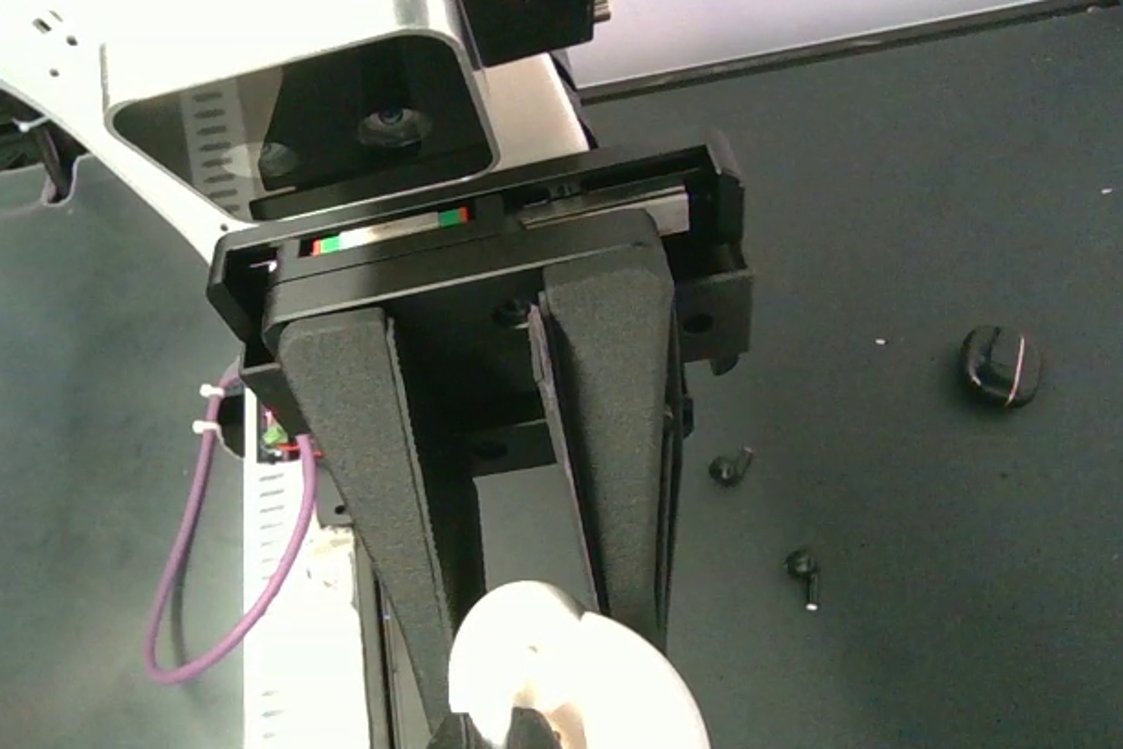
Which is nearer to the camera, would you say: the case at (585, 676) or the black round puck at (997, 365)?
The case is closer to the camera.
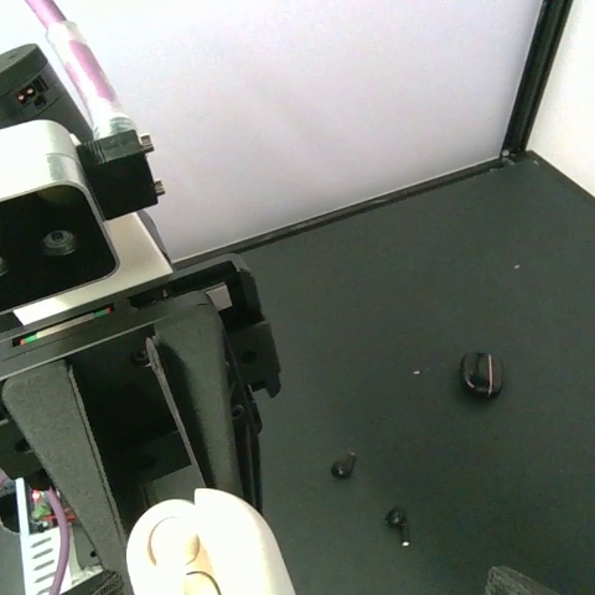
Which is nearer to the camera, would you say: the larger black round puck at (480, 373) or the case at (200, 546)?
The case is closer to the camera.
